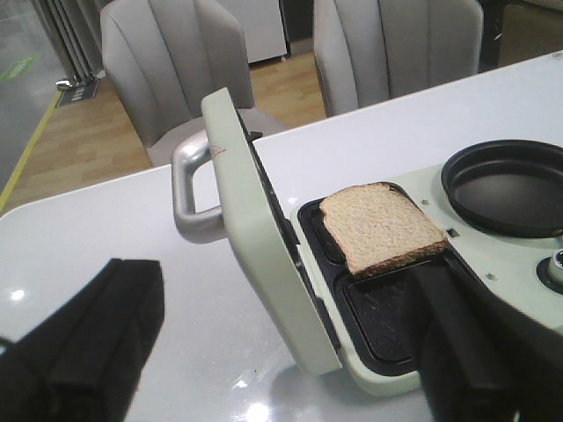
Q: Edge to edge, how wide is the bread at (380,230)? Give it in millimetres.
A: 101 mm
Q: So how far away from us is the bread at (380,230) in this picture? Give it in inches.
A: 18 in
